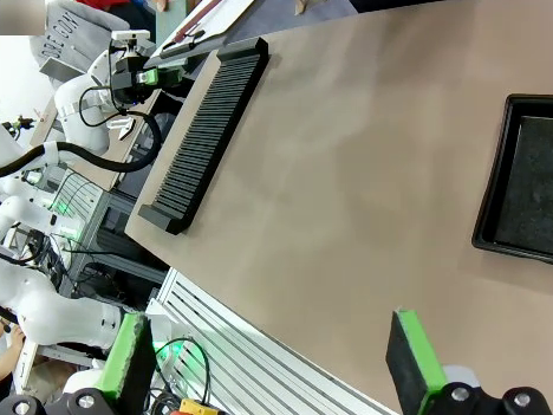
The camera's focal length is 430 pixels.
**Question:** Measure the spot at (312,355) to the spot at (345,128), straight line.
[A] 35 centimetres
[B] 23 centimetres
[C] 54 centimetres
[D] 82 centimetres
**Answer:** A

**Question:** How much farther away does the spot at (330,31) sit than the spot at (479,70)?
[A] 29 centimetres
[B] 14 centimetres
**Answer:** A

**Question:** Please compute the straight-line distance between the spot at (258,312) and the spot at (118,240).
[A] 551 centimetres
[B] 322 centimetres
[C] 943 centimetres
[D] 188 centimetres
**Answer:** D

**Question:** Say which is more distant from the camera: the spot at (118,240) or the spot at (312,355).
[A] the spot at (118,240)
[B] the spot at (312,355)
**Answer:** A

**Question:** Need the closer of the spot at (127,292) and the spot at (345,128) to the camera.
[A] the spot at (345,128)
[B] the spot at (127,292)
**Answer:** A

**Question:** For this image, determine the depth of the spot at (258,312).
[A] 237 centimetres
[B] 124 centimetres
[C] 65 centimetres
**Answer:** C

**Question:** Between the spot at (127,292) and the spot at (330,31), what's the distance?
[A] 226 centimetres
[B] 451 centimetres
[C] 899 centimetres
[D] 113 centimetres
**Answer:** A

